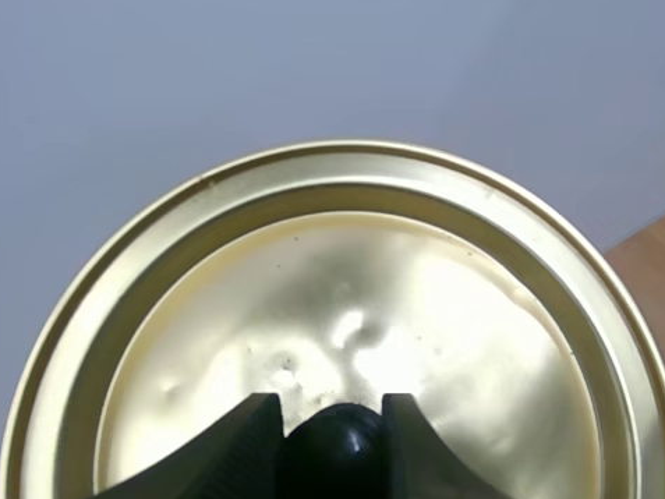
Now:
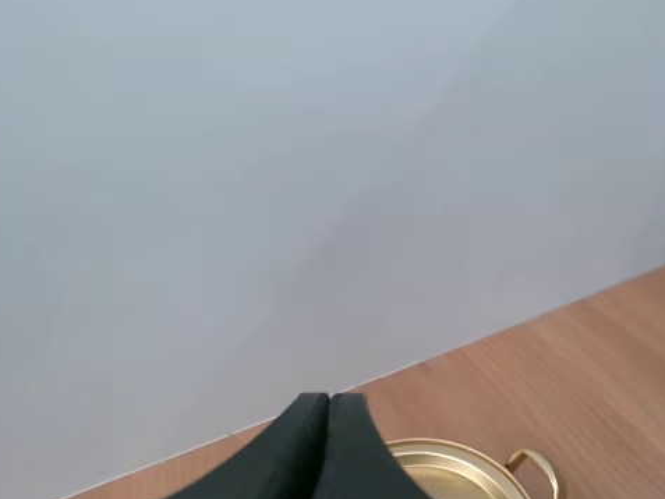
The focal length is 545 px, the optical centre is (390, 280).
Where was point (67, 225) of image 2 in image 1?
[19, 306]
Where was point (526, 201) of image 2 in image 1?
[593, 139]
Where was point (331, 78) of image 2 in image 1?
[351, 33]
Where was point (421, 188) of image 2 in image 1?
[473, 153]
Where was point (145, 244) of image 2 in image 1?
hidden
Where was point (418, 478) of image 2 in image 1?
out of view
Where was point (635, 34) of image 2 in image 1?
out of view
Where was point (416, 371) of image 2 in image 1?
hidden
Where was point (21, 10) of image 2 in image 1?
out of view
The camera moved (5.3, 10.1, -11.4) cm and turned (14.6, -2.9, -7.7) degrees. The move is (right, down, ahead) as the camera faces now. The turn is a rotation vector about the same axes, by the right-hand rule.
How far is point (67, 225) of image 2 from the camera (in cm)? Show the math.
Same point in image 1: (19, 306)
Lens distortion: small
With the camera's turn undone = (19, 306) rotated by (-14.6, 2.9, 7.7) degrees = (37, 397)
Disparity in y = 397 - 225 = 172 px
Pixels from centre = 397 - 280 = 117 px
Depth = (focal length * move down - pixels from centre * move ahead) / disparity = (545 * 10.1 - 117 * (-11.4)) / 172 = (5504.5 - (-1333.8)) / 172 = 6838.3 / 172 = 39.8 cm
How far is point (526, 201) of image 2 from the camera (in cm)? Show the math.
Same point in image 1: (593, 139)
Lens distortion: small
With the camera's turn undone = (593, 139) rotated by (-14.6, 2.9, 7.7) degrees = (627, 309)
Disparity in y = 309 - 201 = 108 px
Pixels from centre = 309 - 280 = 29 px
Depth = (focal length * move down - pixels from centre * move ahead) / disparity = (545 * 10.1 - 29 * (-11.4)) / 108 = (5504.5 - (-330.6)) / 108 = 5835.1 / 108 = 54.0 cm
